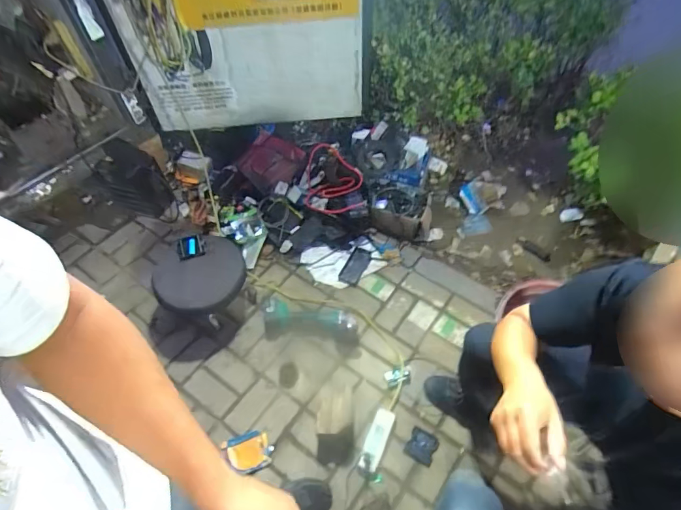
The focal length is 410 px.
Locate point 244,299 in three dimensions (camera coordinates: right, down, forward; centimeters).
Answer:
(-36.1, 17.0, 154.5)

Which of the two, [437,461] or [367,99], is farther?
[367,99]

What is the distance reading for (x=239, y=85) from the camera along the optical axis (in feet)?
5.07

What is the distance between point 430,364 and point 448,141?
3.885ft

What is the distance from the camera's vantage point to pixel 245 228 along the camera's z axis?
166.8cm

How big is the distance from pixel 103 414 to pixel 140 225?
1.60m

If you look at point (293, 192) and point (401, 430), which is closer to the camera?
point (401, 430)

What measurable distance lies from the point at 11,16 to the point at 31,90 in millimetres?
288

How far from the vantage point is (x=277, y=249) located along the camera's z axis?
1697 millimetres

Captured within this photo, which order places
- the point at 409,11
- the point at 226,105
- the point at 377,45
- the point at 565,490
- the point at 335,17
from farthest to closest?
the point at 409,11
the point at 377,45
the point at 226,105
the point at 335,17
the point at 565,490

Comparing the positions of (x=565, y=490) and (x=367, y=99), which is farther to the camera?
(x=367, y=99)

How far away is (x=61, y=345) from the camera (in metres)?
0.34

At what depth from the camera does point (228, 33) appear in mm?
1407

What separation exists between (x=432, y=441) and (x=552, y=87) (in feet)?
6.31

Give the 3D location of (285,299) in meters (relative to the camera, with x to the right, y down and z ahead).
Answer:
(-0.209, 0.173, 1.563)

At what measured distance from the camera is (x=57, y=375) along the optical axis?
0.34 m

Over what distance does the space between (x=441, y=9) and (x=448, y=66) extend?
2.256 ft

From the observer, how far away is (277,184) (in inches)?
72.86

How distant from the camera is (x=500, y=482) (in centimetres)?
113.9

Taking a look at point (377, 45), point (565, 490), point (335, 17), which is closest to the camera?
point (565, 490)

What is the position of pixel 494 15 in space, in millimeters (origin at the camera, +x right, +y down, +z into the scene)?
(848, -1315, 2243)

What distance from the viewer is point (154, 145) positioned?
6.098 feet

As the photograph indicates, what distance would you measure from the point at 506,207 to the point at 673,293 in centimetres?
143.4
